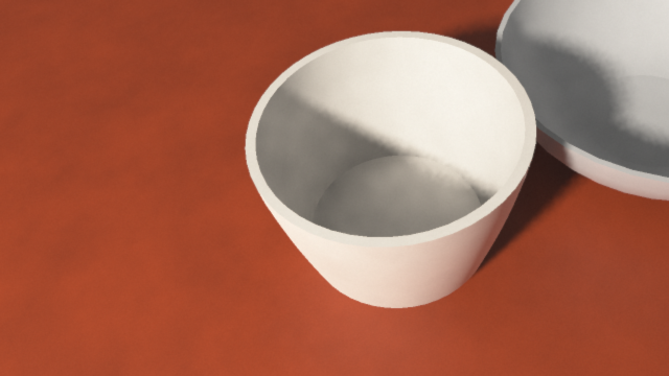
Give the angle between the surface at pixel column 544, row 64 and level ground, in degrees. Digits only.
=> 43
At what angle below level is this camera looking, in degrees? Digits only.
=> 52
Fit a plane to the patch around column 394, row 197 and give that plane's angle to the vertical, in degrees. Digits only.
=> 90
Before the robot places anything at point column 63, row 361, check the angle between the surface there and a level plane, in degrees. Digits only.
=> 0
